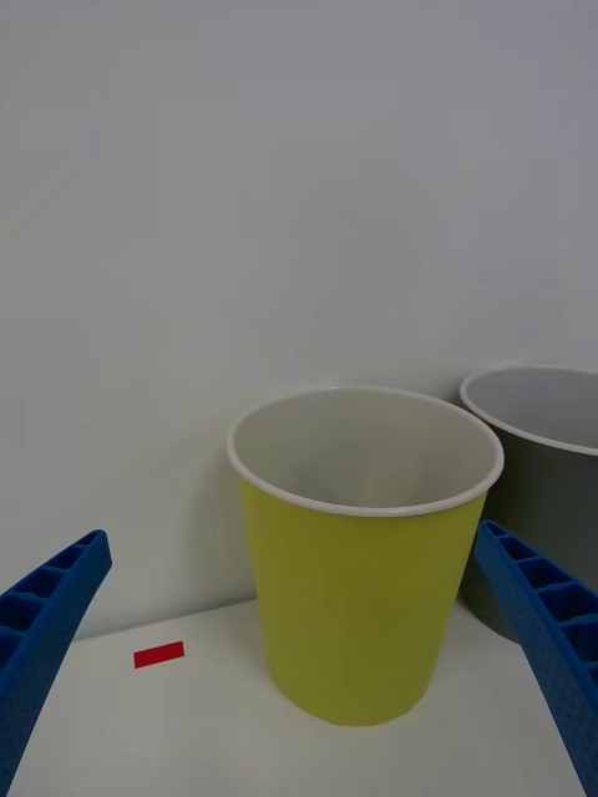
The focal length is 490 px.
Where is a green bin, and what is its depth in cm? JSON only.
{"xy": [361, 548], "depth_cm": 30.2}
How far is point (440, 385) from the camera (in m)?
0.511
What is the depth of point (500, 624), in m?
0.474
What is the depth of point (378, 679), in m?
0.370
